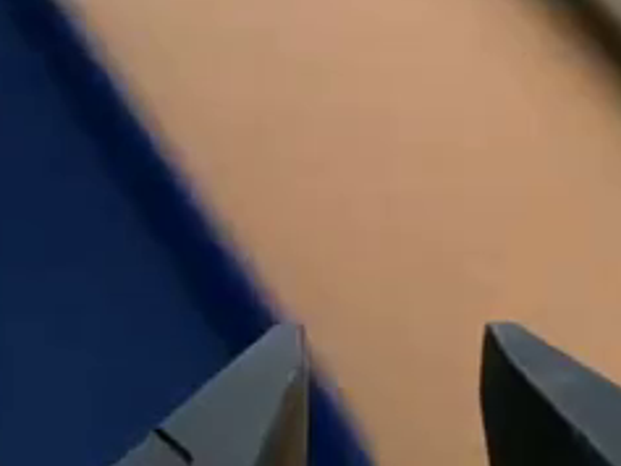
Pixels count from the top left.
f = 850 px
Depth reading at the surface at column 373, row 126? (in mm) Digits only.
460

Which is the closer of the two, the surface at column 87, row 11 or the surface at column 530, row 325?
surface at column 530, row 325

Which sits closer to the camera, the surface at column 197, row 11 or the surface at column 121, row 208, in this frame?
surface at column 121, row 208

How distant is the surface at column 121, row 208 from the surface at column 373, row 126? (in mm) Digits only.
139

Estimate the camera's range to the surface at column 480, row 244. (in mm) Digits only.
426

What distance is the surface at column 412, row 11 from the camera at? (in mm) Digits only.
503

